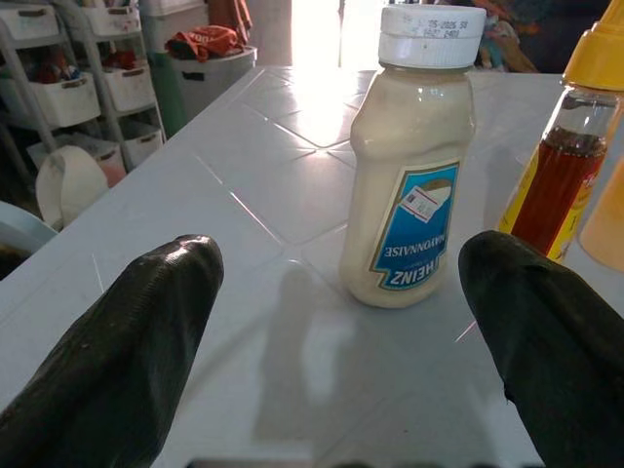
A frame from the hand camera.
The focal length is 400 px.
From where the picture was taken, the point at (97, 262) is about 9.9 in away.
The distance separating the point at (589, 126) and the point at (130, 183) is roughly 13.1 in.
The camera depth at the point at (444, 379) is 7.1 in.
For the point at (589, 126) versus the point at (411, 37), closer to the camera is the point at (411, 37).
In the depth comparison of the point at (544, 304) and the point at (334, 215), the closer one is the point at (544, 304).
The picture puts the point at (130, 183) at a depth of 13.6 in.
